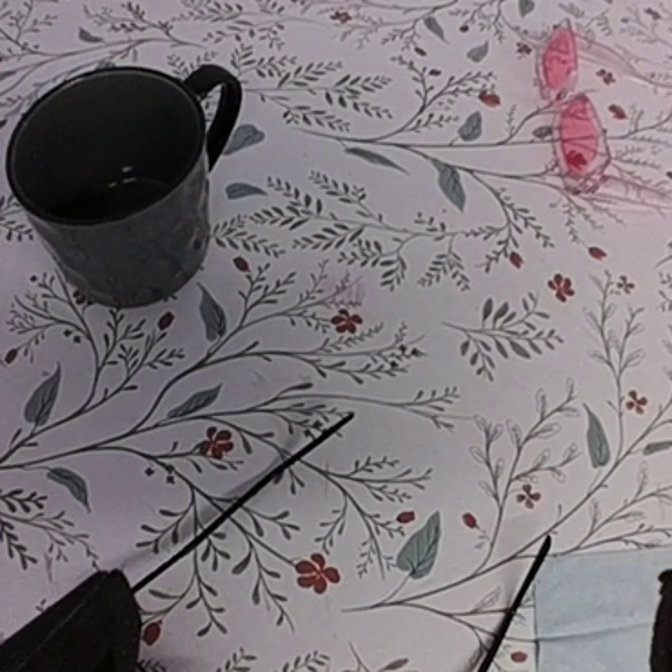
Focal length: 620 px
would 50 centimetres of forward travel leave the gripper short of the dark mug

no

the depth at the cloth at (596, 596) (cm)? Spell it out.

twenty-seven centimetres

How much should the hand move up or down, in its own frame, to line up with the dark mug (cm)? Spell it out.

three centimetres up

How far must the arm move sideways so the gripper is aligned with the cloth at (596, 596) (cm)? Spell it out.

ten centimetres right

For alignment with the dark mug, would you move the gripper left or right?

left

